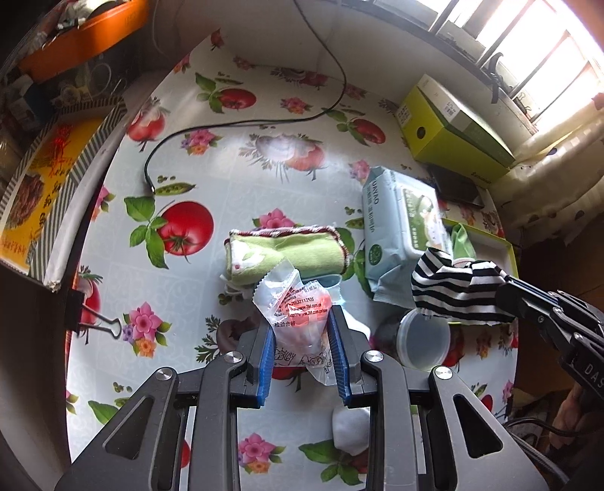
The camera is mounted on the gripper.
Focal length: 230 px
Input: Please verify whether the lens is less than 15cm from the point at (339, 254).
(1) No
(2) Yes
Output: 1
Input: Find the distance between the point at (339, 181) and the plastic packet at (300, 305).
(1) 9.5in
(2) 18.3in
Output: 1
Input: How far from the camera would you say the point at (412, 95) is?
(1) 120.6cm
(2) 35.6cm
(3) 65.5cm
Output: 2
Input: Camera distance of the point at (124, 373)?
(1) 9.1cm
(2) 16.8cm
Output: 2
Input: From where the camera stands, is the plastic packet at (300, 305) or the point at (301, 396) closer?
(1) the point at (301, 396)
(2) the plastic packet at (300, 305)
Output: 2
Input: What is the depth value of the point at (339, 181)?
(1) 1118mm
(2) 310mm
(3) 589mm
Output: 2
